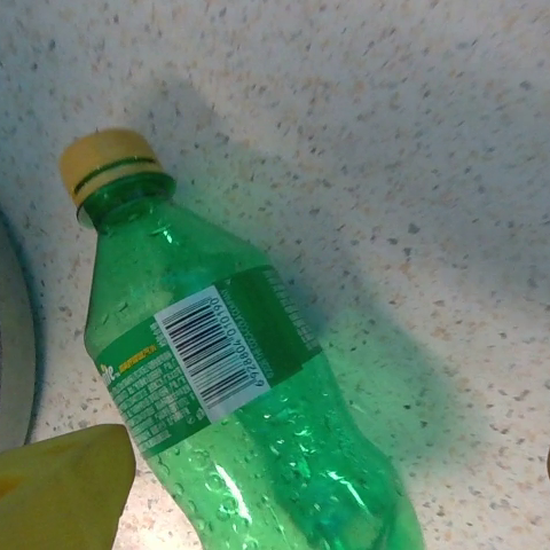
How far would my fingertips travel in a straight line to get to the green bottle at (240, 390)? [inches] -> 1.3 in
